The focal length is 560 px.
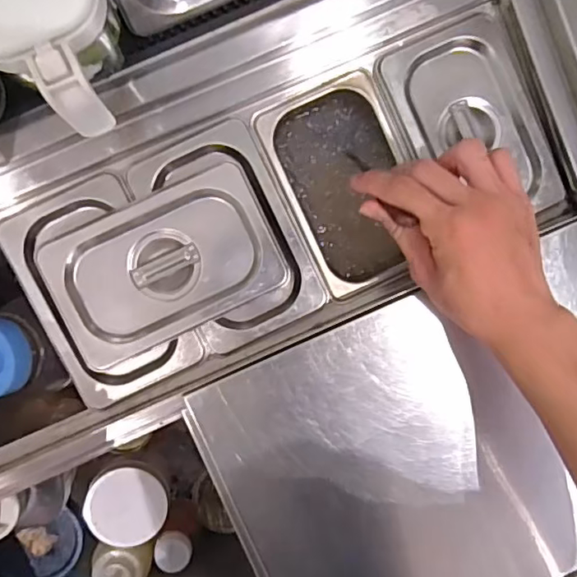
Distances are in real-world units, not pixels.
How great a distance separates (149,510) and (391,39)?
20.87 inches

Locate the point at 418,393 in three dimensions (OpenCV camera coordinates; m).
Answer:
(0.102, 0.082, 0.440)

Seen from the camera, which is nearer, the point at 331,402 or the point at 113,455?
the point at 331,402

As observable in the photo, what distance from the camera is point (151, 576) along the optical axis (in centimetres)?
65.5

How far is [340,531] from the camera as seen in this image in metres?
0.45

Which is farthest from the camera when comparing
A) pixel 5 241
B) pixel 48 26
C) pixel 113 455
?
pixel 113 455

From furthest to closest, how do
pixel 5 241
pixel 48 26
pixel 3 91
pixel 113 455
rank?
pixel 113 455 > pixel 5 241 > pixel 3 91 > pixel 48 26

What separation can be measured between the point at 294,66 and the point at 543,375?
29.0cm

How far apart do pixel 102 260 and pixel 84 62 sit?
0.14 m

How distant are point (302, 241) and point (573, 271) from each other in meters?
0.22

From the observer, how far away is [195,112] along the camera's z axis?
1.439ft

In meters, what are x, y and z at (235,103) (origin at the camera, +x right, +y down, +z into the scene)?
(-0.042, -0.146, 0.442)

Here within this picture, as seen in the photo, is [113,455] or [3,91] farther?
[113,455]

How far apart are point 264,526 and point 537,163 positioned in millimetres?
371

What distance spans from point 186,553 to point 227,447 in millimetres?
268

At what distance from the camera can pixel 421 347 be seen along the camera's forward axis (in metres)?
0.43

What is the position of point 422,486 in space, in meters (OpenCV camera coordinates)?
(0.107, 0.157, 0.446)

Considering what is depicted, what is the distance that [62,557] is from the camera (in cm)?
61.8

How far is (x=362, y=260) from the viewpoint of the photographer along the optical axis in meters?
0.48

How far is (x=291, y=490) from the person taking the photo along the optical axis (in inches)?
17.39

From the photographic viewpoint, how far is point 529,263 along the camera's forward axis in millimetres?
378

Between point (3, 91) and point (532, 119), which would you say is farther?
point (532, 119)

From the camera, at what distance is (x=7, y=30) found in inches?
11.70
